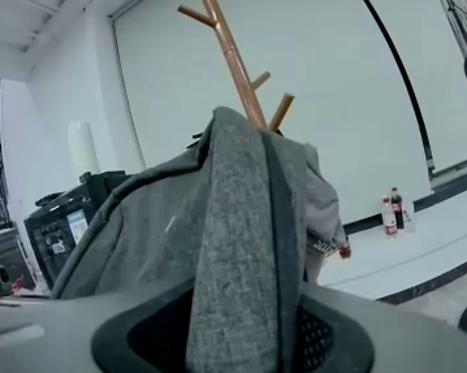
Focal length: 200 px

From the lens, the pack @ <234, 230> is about 0.087 m away.
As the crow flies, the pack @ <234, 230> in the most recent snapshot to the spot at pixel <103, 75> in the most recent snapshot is 1.563 m.
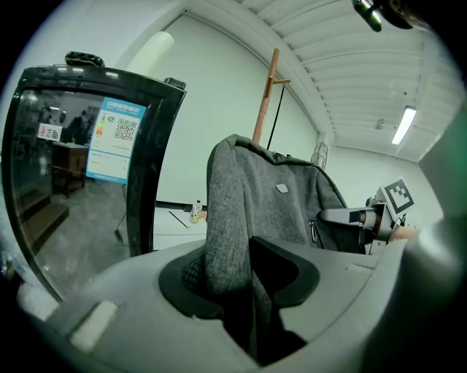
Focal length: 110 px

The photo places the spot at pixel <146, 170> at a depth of 0.128 m.
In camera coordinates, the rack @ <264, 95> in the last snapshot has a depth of 0.386 m.
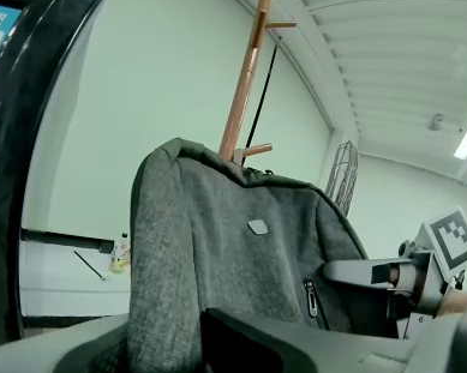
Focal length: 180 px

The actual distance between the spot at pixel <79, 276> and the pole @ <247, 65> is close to 1.035 m.
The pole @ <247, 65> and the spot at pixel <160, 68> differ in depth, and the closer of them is the pole @ <247, 65>.
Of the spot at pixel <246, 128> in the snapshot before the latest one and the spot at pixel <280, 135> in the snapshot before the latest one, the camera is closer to the spot at pixel <246, 128> in the snapshot before the latest one.
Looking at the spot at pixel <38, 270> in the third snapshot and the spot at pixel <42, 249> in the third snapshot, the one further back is the spot at pixel <42, 249> in the third snapshot.
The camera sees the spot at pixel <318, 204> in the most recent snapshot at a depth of 0.240 m.
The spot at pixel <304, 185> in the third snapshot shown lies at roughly 0.249 m from the camera.
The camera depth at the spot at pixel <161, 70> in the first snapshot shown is 1.154 m.
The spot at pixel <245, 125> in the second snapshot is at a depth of 1.156 m.
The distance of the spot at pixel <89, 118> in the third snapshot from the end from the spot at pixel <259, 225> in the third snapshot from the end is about 1.508 m.
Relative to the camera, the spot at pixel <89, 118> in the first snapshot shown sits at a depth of 1.120 m.
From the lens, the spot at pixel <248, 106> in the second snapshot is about 1.109 m away.
